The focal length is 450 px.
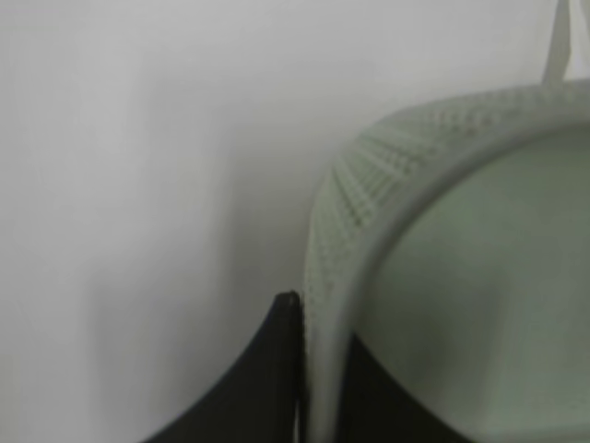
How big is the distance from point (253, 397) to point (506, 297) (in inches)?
4.66

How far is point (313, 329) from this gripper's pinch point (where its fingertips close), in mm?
24

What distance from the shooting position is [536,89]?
16.2cm

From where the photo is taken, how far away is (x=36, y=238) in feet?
0.506

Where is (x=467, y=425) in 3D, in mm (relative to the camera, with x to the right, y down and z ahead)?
(65, 82, 172)

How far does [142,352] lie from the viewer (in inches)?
6.69

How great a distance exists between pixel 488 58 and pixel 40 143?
6.12 inches

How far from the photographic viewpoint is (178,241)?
162 millimetres

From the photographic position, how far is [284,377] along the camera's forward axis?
7.9 centimetres

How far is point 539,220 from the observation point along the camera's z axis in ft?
0.504

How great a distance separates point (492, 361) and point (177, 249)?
12.1 cm

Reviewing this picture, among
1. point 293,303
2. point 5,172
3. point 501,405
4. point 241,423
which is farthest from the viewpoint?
point 501,405

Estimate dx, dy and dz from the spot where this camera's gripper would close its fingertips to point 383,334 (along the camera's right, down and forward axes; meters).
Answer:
(0.028, 0.013, 0.037)

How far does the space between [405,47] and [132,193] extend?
10.7cm

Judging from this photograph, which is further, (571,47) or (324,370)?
(571,47)

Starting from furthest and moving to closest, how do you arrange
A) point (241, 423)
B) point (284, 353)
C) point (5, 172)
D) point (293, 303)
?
point (5, 172)
point (293, 303)
point (284, 353)
point (241, 423)

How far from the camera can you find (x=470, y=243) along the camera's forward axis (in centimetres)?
15.4

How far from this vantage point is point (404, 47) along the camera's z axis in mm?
158

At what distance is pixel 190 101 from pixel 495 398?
154 millimetres

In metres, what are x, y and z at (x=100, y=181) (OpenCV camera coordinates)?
(-0.065, -0.008, 0.153)

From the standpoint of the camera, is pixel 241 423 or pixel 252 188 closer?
pixel 241 423

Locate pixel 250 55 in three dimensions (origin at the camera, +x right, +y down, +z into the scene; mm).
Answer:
(-15, -50, 151)

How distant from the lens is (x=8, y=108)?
5.64 inches

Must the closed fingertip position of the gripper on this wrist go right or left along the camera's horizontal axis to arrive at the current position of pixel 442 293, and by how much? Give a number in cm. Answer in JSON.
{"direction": "right", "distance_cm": 4.9}

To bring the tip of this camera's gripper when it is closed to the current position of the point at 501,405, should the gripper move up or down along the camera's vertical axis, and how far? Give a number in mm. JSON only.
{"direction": "down", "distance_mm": 43}

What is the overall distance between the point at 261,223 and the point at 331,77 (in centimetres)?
5.7
